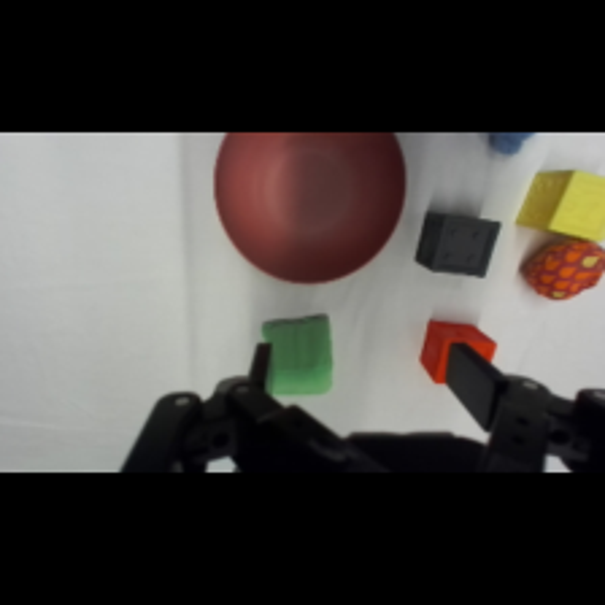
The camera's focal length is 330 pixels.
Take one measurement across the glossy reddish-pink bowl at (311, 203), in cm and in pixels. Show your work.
Physical size: about 17.4 cm
Edge pixels: (217, 207), (401, 207)
Size in pixels = 401 - 217 = 184 px
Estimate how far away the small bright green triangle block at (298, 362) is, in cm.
39.0
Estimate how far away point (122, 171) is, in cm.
34.9
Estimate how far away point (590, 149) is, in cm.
33.8
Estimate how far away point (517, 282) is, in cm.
38.3
